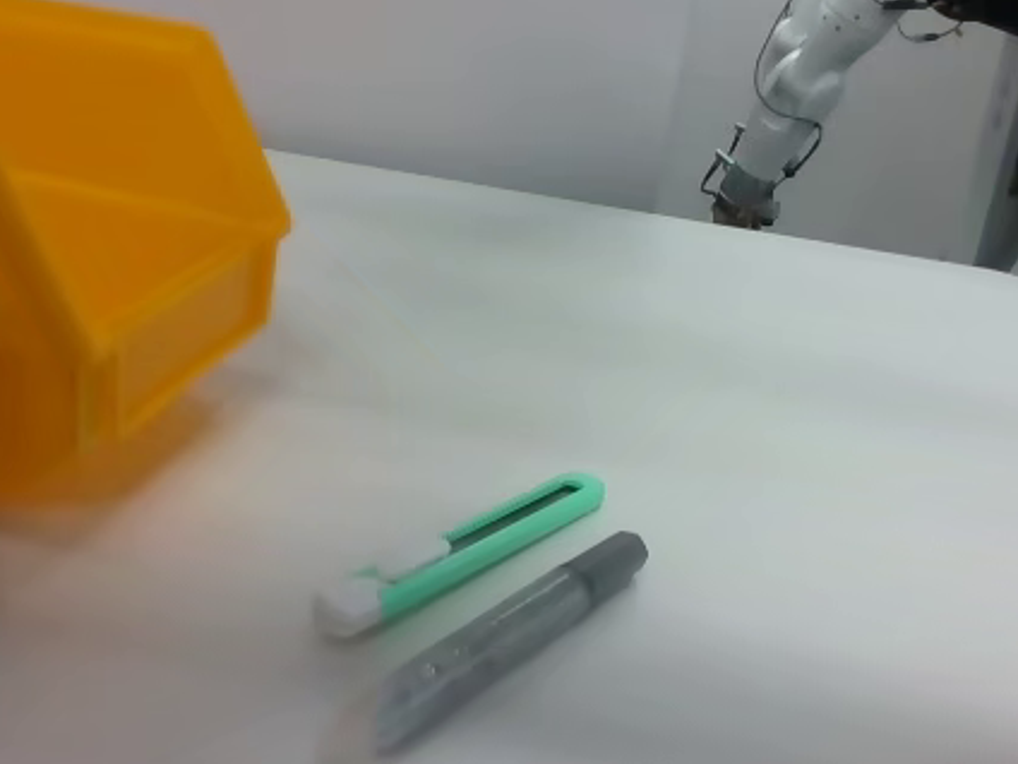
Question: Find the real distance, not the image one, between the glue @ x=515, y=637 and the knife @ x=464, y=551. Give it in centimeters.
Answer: 4.0 centimeters

